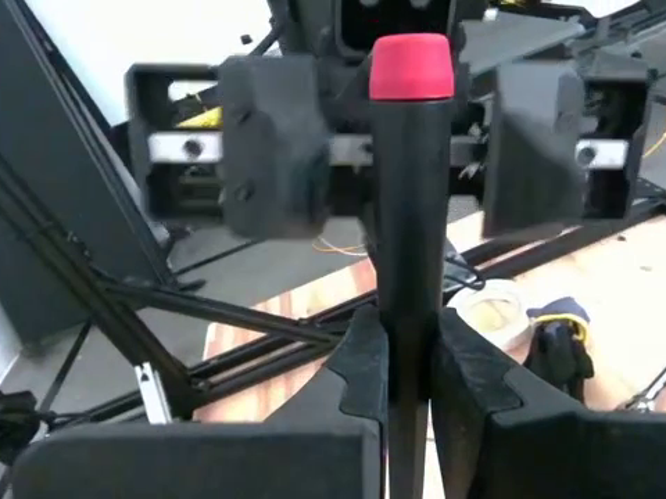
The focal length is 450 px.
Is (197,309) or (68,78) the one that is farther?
(68,78)

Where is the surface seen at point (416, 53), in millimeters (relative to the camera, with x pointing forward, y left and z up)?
(72, -14, 32)

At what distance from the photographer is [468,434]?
2.52 inches

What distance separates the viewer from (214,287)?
2837mm

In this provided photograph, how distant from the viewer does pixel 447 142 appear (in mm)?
77

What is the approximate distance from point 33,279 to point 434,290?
123.65 inches

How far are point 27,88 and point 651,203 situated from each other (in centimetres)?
254.2

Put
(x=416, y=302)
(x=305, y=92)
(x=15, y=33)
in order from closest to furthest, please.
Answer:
(x=416, y=302) → (x=305, y=92) → (x=15, y=33)

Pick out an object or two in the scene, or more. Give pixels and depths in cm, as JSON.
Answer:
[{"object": "dark shaft", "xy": [408, 237], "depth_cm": 8.1}]

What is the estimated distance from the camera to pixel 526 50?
81.9 cm

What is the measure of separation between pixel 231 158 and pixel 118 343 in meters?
0.511

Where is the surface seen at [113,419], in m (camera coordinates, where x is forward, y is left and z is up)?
(0.698, 0.329, -0.255)

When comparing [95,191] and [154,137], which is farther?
[95,191]

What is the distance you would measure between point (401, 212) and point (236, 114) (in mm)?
81

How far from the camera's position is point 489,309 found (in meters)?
0.583

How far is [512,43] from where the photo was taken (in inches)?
34.37

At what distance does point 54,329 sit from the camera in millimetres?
2874

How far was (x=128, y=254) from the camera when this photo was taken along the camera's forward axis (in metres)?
2.657
